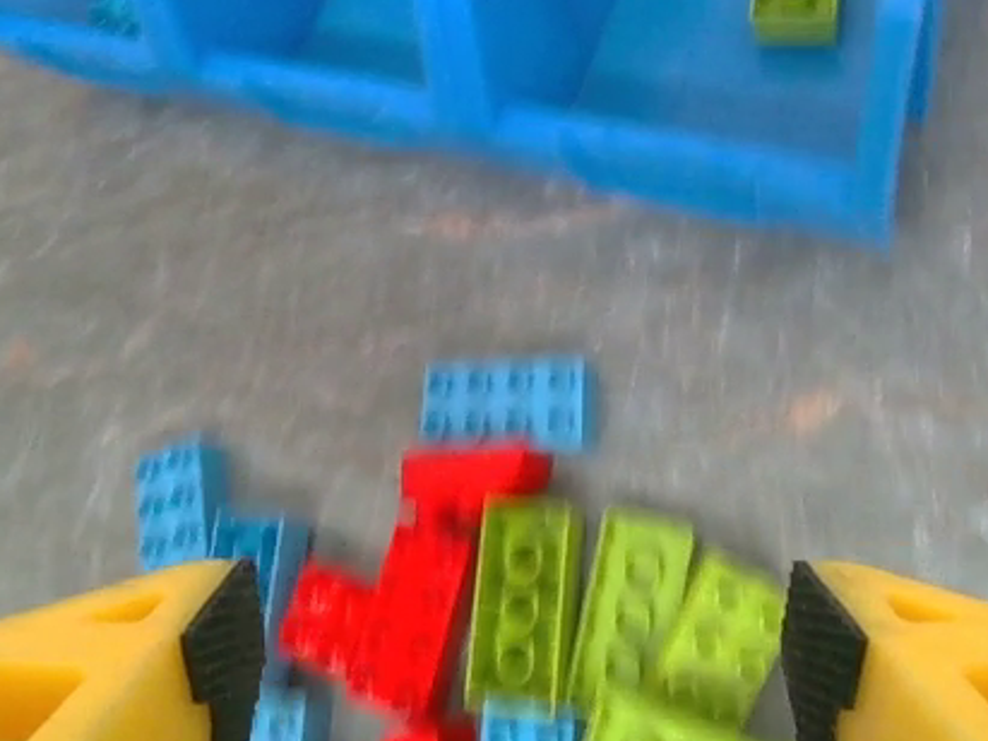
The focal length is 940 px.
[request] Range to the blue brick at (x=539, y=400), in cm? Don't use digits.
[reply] thirty-four centimetres
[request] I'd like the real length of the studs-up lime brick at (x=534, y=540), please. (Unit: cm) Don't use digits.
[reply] six centimetres
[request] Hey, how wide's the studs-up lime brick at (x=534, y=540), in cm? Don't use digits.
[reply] three centimetres
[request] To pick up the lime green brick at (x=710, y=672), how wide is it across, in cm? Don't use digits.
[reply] three centimetres
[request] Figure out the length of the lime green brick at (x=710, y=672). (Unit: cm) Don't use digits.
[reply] five centimetres
